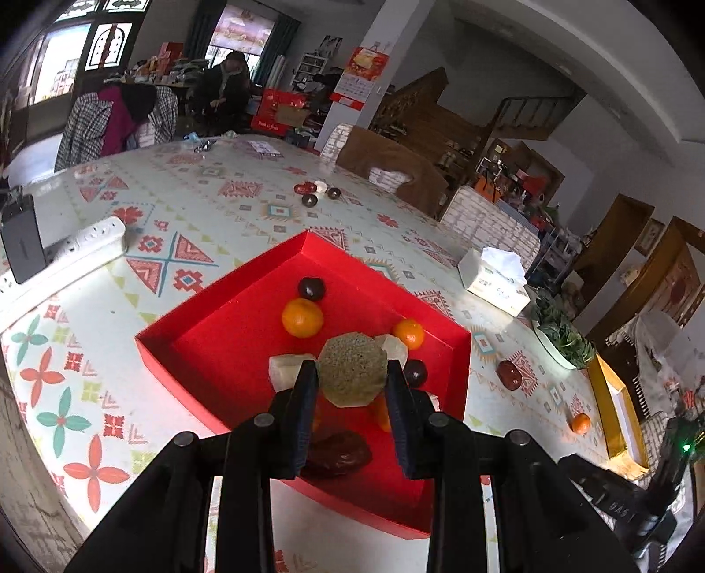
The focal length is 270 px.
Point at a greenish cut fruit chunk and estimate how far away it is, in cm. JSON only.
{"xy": [352, 369], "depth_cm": 11.4}
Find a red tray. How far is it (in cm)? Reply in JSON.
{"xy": [247, 308], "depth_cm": 23.9}
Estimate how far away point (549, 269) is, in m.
3.283
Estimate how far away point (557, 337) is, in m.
0.437
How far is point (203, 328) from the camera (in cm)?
20.3
